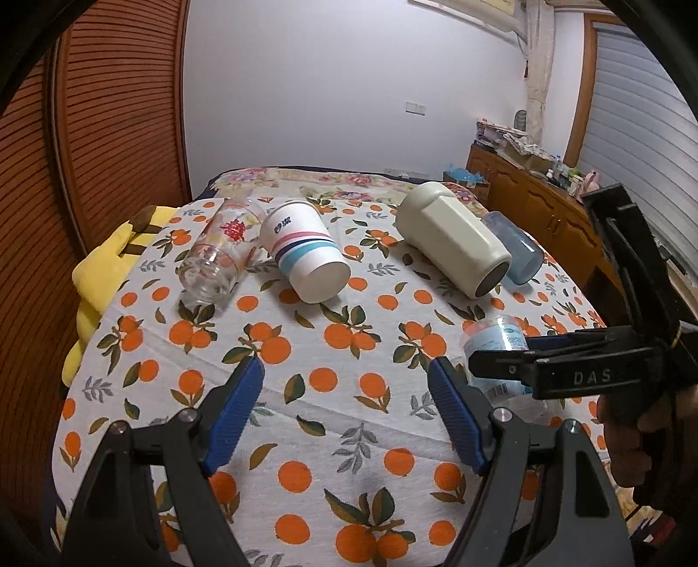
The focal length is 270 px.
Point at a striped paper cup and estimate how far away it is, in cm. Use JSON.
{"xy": [305, 257], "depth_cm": 22.0}
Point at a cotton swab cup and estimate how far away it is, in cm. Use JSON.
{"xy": [494, 344], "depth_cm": 16.5}
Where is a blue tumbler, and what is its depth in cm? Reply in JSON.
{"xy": [517, 252], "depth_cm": 29.8}
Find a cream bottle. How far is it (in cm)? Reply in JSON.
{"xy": [451, 244], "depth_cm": 26.5}
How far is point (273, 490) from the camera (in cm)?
12.4
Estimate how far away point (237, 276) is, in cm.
23.1
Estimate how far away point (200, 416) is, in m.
0.072
